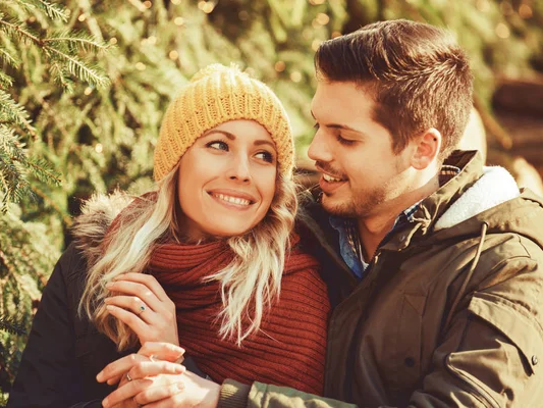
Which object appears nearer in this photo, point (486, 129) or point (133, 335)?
point (133, 335)

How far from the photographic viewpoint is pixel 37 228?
2889 mm

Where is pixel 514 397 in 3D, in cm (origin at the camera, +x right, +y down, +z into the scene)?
(79, 63, 212)

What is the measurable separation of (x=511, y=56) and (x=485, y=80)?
135cm

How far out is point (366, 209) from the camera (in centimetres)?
273

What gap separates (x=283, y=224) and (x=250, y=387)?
76cm

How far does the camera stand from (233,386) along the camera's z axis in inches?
87.8

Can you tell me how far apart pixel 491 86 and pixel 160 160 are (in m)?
4.21

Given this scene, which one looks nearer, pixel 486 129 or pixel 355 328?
pixel 355 328

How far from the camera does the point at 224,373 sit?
8.18ft

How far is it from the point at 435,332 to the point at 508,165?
129 inches

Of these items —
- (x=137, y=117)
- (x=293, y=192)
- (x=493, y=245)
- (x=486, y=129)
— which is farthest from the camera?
(x=486, y=129)

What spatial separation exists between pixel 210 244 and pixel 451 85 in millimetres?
1219

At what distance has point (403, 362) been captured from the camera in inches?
91.8

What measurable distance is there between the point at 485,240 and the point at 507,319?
1.12ft

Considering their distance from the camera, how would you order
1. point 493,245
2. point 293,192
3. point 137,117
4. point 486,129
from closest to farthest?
point 493,245, point 293,192, point 137,117, point 486,129

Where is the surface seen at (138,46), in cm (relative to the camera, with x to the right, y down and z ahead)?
(-70, -83, 341)

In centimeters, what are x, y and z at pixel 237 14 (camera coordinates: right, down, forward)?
(-22, -125, 430)

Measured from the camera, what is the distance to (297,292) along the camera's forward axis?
8.44ft

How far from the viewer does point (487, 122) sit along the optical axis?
5184 millimetres

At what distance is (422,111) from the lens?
2702 mm

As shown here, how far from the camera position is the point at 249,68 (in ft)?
12.8

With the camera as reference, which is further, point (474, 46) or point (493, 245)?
point (474, 46)
